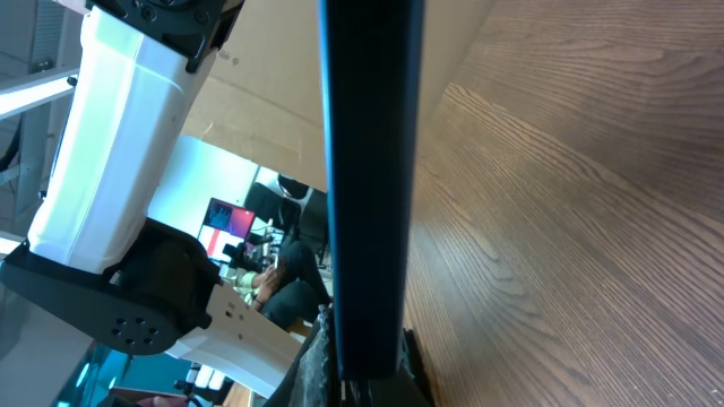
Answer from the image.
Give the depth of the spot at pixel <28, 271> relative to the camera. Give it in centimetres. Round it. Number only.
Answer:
24
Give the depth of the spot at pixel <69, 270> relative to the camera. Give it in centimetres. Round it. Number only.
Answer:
26
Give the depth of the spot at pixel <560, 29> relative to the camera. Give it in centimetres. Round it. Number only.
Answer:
54
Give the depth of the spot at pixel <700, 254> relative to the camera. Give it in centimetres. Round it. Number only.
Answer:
28
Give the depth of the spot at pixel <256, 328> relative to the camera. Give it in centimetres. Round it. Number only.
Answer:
36
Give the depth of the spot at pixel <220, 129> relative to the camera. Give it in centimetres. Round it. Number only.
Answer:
85
